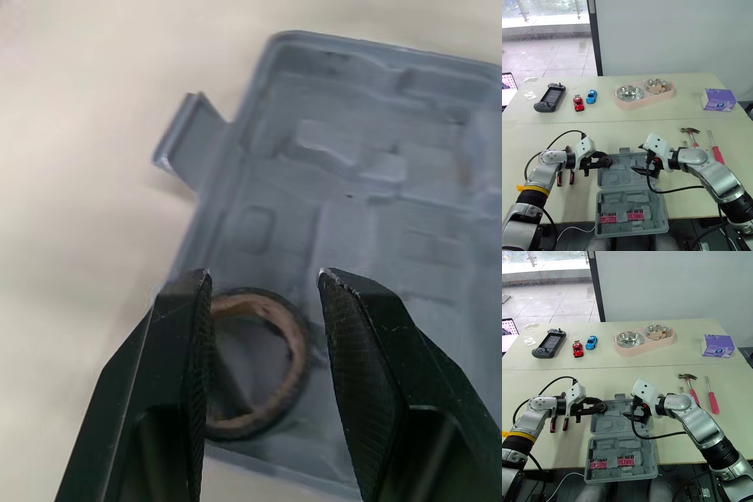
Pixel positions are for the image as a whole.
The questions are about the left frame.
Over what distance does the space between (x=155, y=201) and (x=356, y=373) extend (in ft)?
0.367

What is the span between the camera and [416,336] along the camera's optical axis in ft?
0.225

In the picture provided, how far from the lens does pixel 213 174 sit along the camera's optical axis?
149mm

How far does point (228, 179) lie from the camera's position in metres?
0.154

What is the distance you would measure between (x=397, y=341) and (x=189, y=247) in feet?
0.267

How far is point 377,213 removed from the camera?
0.530 ft

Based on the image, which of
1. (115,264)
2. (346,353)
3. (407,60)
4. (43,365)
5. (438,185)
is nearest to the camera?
(346,353)

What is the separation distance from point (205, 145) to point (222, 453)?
0.347 feet

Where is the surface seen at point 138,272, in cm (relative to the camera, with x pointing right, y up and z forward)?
(-4.0, -0.7, 14.3)

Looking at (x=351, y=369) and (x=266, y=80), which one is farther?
(x=266, y=80)

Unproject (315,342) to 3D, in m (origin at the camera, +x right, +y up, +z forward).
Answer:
(0.019, -0.028, 0.126)

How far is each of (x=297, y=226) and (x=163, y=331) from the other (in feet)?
0.310

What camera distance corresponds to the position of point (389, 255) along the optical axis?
0.151 m

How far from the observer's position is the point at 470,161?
17.9cm

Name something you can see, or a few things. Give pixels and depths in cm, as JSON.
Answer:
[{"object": "roll", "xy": [248, 420], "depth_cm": 10.9}]

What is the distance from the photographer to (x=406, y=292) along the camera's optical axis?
0.467 feet

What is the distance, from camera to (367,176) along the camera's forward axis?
167 millimetres

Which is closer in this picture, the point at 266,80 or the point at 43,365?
the point at 43,365
